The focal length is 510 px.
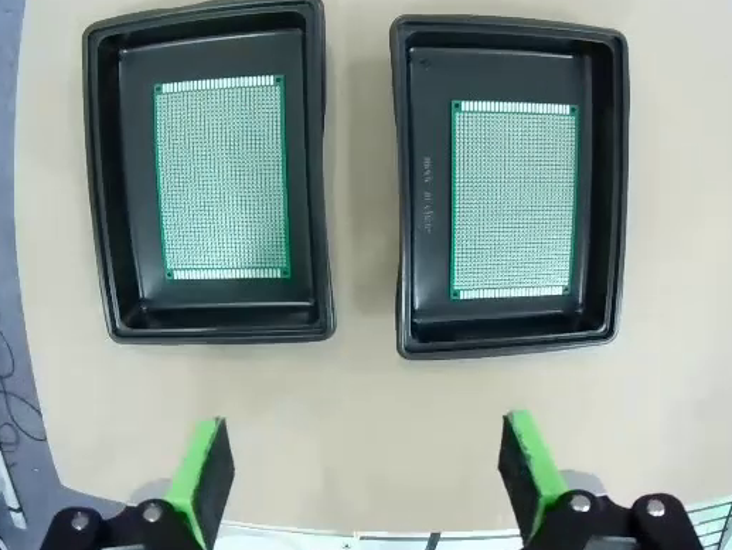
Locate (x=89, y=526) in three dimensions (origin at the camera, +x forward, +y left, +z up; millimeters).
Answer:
(88, 59, -54)

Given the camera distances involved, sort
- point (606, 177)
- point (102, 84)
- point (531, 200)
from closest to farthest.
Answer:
point (102, 84)
point (606, 177)
point (531, 200)

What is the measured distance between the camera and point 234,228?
0.298 metres

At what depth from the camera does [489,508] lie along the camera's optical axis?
36.3 cm

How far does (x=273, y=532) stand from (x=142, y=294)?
1.162 feet

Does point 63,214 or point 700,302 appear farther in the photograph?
point 700,302

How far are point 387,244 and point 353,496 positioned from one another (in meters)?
0.191

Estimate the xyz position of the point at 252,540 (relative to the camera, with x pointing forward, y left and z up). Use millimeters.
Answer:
(513, 127, -299)

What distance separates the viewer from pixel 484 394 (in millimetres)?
334

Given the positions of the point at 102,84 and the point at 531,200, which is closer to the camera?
the point at 102,84

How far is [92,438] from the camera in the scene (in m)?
0.340

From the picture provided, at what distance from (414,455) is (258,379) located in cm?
12.2

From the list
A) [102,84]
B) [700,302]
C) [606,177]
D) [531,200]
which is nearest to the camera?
[102,84]

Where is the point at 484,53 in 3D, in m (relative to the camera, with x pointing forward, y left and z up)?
(0.271, -0.069, 0.128)

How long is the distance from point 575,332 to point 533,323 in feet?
0.092

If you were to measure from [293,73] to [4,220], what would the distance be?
1.318 meters

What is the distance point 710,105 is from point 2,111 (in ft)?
4.924

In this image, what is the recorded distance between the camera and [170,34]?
0.253 metres

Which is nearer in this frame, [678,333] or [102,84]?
[102,84]

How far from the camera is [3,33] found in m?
1.025

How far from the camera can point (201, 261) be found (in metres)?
0.303

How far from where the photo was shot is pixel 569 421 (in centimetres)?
34.3

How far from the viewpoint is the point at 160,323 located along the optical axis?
295 millimetres
